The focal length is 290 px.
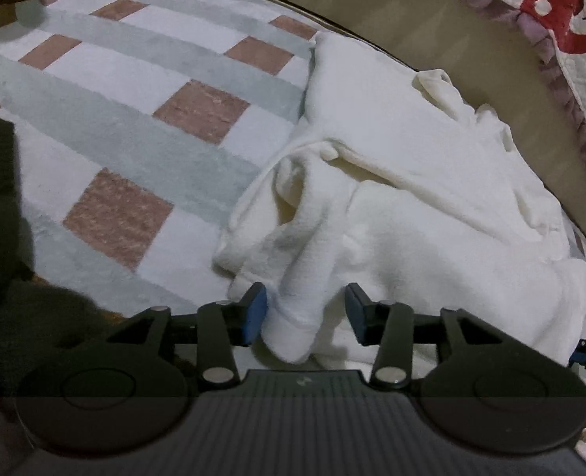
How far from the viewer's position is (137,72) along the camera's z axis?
0.778 feet

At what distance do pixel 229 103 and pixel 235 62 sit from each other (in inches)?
3.07

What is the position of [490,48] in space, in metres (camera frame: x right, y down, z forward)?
(0.356, -0.338, 0.359)

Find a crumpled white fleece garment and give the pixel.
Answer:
[417,198]

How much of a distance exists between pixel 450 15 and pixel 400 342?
1.801 feet

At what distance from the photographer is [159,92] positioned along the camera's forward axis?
0.235m

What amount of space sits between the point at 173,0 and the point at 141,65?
20.8cm

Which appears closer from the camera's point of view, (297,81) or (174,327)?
(174,327)

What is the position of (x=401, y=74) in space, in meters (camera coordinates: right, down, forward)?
(0.170, -0.256, 0.392)

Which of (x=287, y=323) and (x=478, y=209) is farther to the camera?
(x=478, y=209)

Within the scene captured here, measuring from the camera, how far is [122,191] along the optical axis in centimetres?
18.7

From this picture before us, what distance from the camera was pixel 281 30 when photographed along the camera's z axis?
36.1 centimetres

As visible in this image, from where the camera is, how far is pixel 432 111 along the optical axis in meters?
0.360

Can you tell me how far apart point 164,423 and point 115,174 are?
7.82 inches

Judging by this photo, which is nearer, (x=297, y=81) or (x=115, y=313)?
(x=115, y=313)

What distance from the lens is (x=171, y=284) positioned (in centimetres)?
17.6

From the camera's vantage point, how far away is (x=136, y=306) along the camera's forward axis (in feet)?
0.529

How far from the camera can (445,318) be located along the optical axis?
0.289 feet

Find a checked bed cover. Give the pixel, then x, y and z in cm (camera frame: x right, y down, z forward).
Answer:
(149, 108), at (-13.0, -11.4, 22.4)
